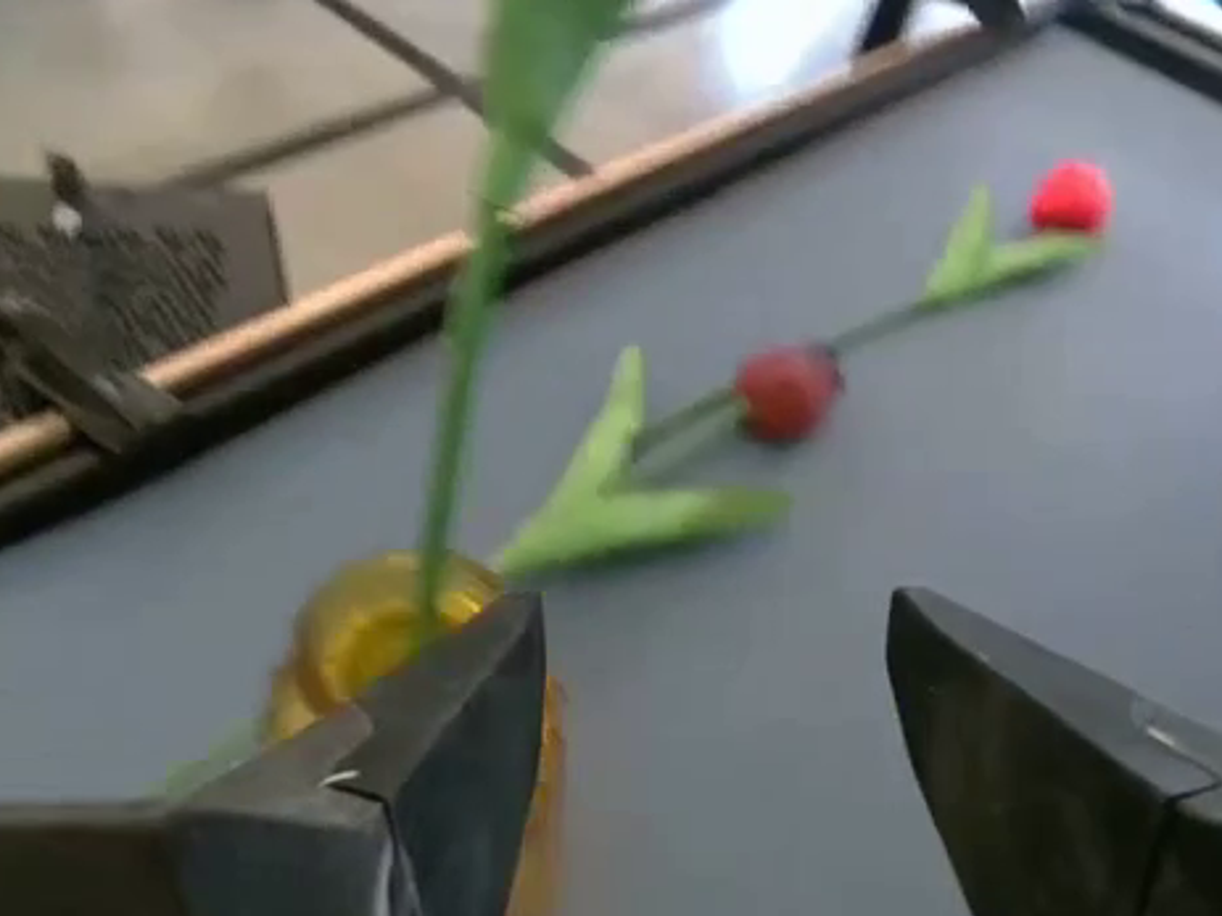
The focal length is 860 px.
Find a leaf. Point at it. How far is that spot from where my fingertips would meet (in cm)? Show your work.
Where the fingertips would meet: at (718, 633), depth ≈ 11.0 cm
Leaf: at (621, 523), depth ≈ 27.3 cm
Ahead = object depth − fingertip depth = 27.3 − 11.0 = 16.3 cm
Right of the fingertips ≈ -1.6 cm
Down from the fingertips ≈ -0.6 cm
Distance = √(ahead² + right² + down²) = √(16.3² + (-1.6)² + (-0.6)²) = 16.4 cm
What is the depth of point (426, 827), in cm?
6.5
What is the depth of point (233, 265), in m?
0.729
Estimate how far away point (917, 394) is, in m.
0.362
